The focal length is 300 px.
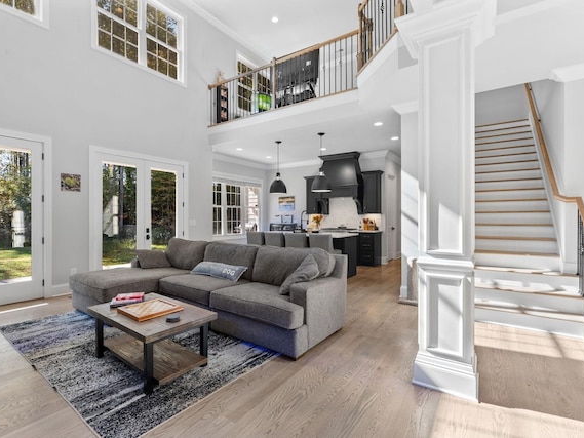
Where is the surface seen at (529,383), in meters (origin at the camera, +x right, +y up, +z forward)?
(1.72, -1.19, 2.22)

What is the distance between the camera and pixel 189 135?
6.33 m

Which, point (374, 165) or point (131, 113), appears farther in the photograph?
point (374, 165)

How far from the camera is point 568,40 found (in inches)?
110

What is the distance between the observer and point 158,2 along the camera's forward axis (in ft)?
18.9

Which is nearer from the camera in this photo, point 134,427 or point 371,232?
point 134,427

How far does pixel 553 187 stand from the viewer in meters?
3.78

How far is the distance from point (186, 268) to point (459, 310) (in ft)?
11.3

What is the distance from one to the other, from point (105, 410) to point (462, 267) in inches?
96.3

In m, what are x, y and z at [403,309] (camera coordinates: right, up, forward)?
(1.45, -1.17, 3.94)

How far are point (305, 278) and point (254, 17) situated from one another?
6587 millimetres

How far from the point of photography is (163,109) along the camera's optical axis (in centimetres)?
584

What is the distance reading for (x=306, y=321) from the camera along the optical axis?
2612 mm

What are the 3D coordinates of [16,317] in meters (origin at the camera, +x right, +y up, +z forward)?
(-3.23, -1.15, 3.46)

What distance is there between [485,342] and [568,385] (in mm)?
763

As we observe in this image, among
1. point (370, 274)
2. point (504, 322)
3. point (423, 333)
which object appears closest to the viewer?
point (423, 333)

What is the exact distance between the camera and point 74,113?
460 cm

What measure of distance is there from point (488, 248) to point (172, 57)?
672cm

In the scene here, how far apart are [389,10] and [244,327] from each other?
4.88 metres

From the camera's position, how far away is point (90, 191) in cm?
481

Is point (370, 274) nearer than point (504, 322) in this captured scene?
No

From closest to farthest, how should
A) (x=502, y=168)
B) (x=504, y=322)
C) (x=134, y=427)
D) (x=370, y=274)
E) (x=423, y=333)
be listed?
(x=134, y=427), (x=423, y=333), (x=504, y=322), (x=502, y=168), (x=370, y=274)

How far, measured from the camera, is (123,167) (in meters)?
5.27
